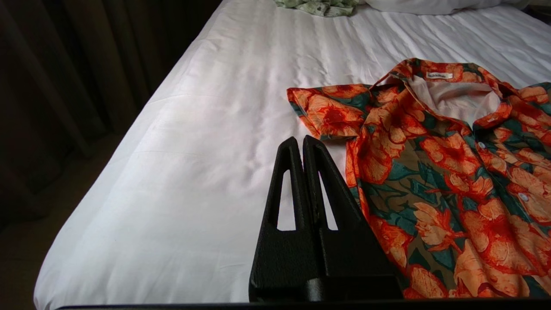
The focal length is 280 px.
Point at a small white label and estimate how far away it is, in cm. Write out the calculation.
Position in the image: (446, 75)
Edges: (426, 75), (453, 75)
Span in pixels = 453 - 426 = 27 px
True span ≈ 6.0 cm
Depth = focal length × true span / span in pixels = 280 × 6.0 / 27 = 62.2 cm
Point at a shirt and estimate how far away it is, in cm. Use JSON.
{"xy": [446, 132], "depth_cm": 49.7}
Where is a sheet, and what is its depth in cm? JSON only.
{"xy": [153, 246], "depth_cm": 26.9}
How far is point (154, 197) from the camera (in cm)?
30.9
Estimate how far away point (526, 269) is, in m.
0.301
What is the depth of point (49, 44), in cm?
96.9
